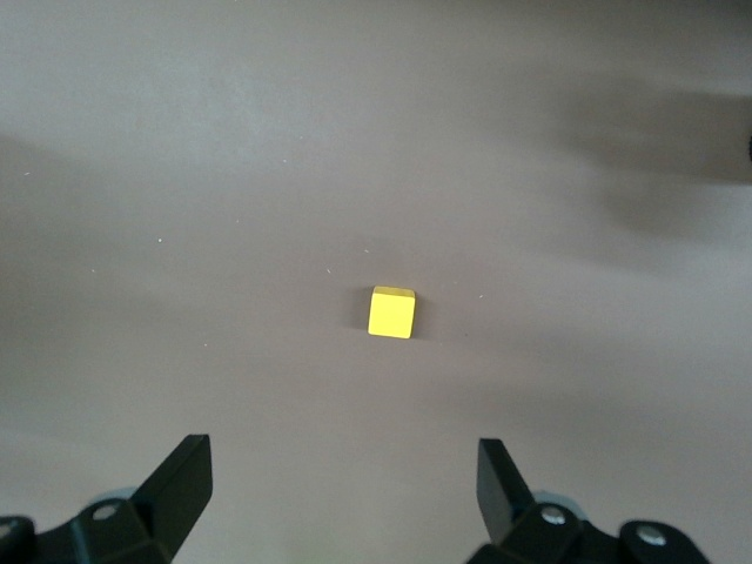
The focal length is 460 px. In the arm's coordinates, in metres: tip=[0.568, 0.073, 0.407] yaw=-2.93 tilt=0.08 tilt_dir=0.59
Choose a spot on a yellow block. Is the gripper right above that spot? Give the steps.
Yellow block: pixel (393, 304)
Where the gripper would land: (391, 283)
Offset right in the image ~ 0.004 m
Offset up in the image ~ -0.017 m
Image right, in the arm's axes = (cos(yaw), sin(yaw)) = (cos(-2.93), sin(-2.93)) = (-0.978, -0.210)
Image up, in the arm's axes = (-sin(yaw), cos(yaw)) = (0.210, -0.978)
Move = offset right * image right + offset up * image up = 0.004 * (-0.978, -0.210) + (-0.017) * (0.210, -0.978) = (-0.007, 0.016) m
Target = tip + move = (0.568, 0.073) + (-0.007, 0.016) = (0.561, 0.089) m
Distance to move = sqrt((-0.007)**2 + 0.016**2) = 0.017 m
Lined up (within 0.02 m)? 0.017 < 0.02, so yes
